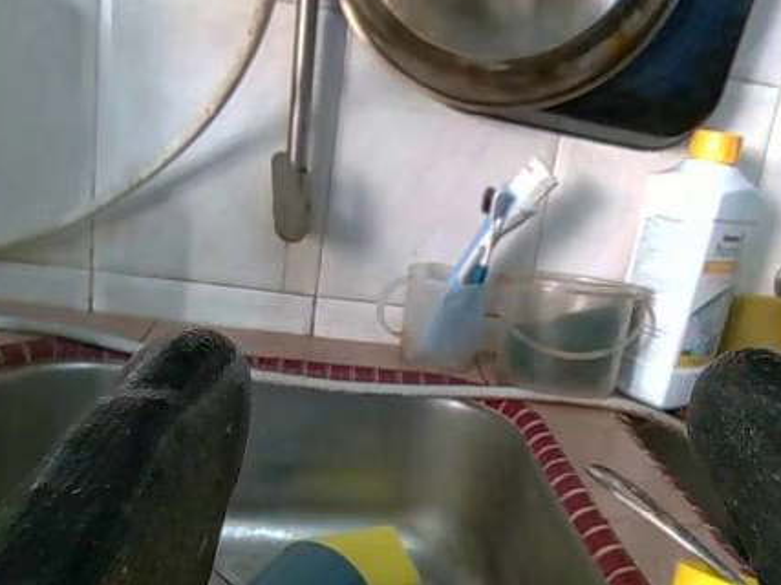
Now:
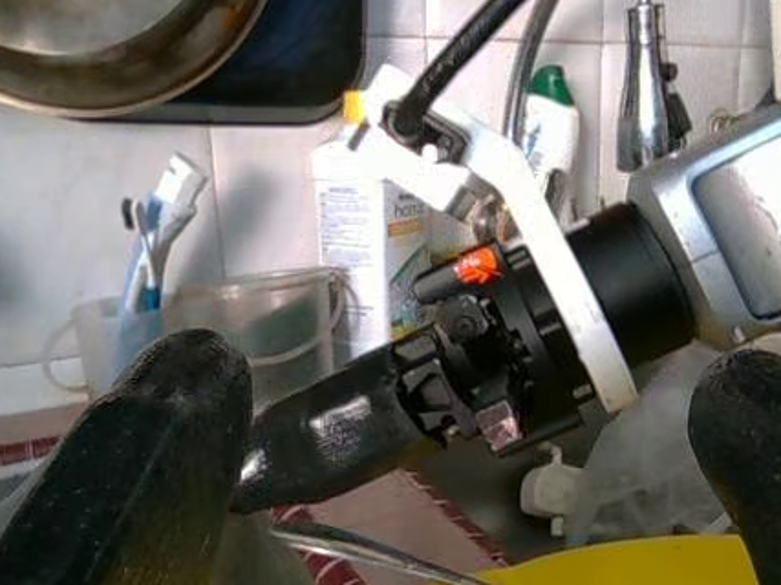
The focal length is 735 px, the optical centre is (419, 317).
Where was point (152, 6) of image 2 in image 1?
[560, 30]
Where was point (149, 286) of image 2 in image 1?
[481, 263]
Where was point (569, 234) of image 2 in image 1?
moved
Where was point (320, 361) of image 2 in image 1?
[609, 369]
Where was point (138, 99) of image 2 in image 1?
[515, 103]
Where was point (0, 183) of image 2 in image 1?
[384, 150]
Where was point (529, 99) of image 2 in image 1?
out of view
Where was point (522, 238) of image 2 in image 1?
moved
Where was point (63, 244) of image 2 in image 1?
[415, 210]
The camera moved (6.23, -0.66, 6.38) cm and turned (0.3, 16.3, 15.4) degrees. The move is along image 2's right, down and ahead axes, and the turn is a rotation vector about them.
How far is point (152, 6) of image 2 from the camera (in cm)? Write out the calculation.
Same point in image 1: (560, 30)
Lens distortion: small
Corrected for the turn = (560, 30) rotated by (-0.3, -16.3, -15.4) degrees = (271, 35)
Parallax in x = 271 - 152 = 119 px
Pixels from centre = 271 - 419 = -148 px
Depth = (focal length × move right - pixels from centre × move ahead) / parallax = (735 × 6.23 - (-148) × 6.38) / 119 = (4579.05 - (-944.24)) / 119 = 5523.29 / 119 = 46.4 cm
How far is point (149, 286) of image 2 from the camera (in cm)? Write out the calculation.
Same point in image 1: (481, 263)
Lens distortion: small
Corrected for the turn = (481, 263) rotated by (-0.3, -16.3, -15.4) degrees = (256, 280)
Parallax in x = 256 - 149 = 107 px
Pixels from centre = 256 - 419 = -163 px
Depth = (focal length × move right - pixels from centre × move ahead) / parallax = (735 × 6.23 - (-163) × 6.38) / 107 = (4579.05 - (-1039.94)) / 107 = 5618.99 / 107 = 52.5 cm
